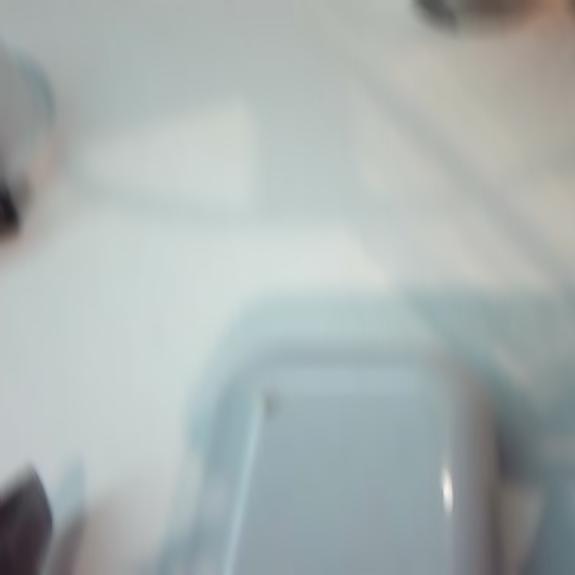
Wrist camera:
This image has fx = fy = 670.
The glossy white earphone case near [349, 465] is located 0.009 m from the end effector's fingertips.
